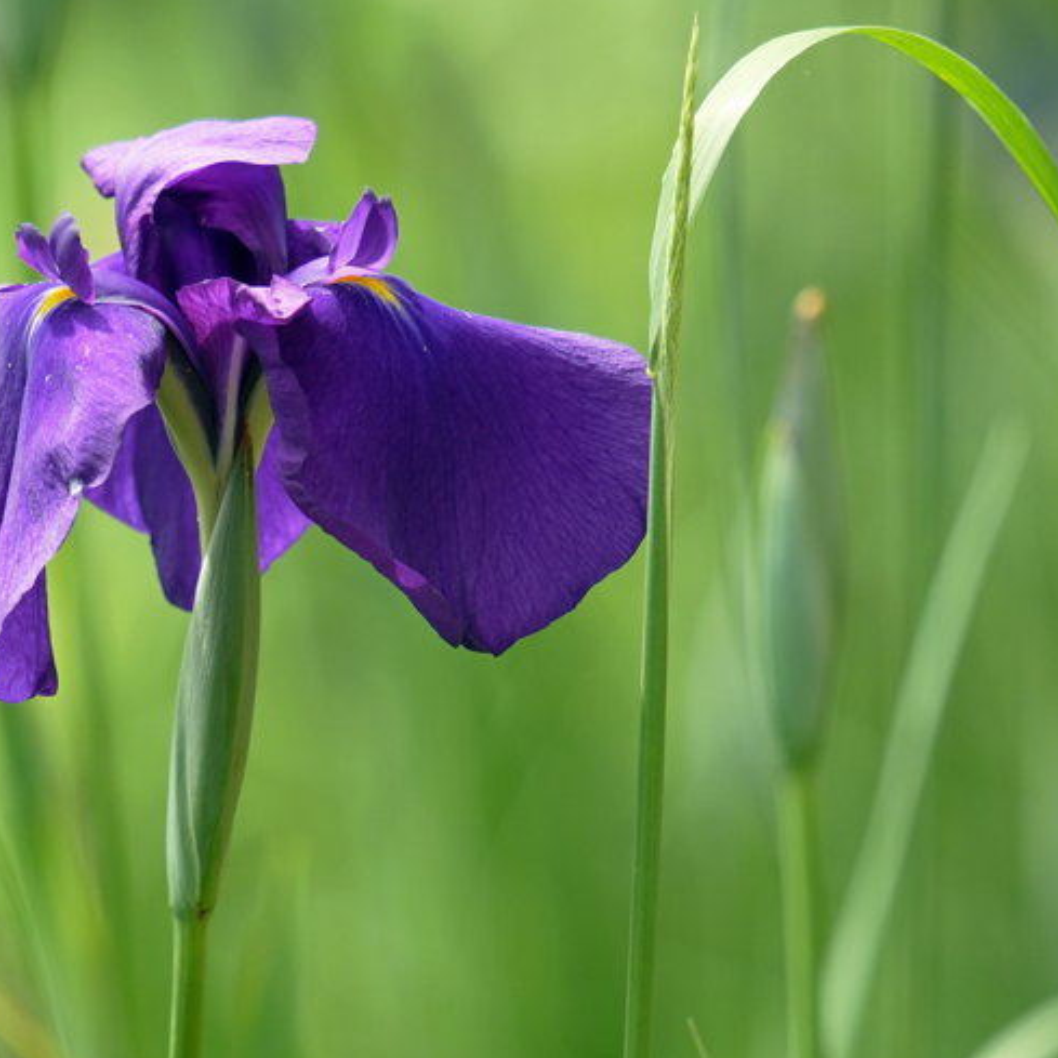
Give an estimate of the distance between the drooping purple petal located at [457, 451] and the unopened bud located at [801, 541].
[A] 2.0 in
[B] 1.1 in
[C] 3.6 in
C
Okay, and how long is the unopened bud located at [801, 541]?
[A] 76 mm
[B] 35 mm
A
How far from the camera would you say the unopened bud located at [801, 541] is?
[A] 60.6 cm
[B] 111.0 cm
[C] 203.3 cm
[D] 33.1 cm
D
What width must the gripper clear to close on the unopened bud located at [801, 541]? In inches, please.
0.5 in
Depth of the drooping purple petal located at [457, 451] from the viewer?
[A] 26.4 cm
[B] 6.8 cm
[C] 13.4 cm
A
